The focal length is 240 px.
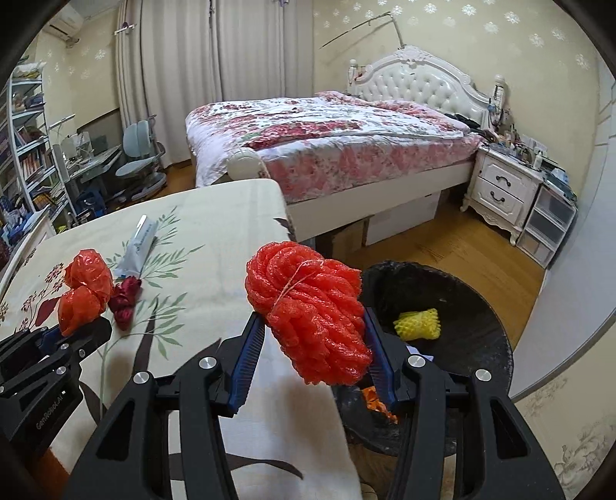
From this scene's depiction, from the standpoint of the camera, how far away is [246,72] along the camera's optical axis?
83.17 inches

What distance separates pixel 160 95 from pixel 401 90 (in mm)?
2585

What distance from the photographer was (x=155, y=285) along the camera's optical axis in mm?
219

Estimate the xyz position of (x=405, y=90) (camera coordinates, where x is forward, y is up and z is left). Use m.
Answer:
(1.775, 1.680, -0.943)

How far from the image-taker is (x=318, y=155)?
70.3cm

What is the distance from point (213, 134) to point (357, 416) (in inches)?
39.99

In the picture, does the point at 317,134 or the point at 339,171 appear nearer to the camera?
the point at 317,134

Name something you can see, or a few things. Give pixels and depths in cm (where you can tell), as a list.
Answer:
- black trash bin (462,308): 30.5 cm
- silver tube (139,246): 23.5 cm
- blue chair (139,162): 176.1 cm
- red foam net (312,312)
- yellow foam net (418,323)
- dark red wad (125,296): 18.1 cm

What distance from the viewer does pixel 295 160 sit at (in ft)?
2.21

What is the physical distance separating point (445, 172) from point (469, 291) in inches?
46.57

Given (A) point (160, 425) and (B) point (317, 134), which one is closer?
(A) point (160, 425)

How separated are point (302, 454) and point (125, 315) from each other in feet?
0.65

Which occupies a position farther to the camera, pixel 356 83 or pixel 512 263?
pixel 356 83

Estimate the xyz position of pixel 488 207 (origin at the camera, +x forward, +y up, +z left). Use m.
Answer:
(1.328, 0.373, -1.283)

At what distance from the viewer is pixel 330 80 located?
2.62m

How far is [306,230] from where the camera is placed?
2.898ft

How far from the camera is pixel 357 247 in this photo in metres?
1.20

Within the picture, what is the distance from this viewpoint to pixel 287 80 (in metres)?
2.42
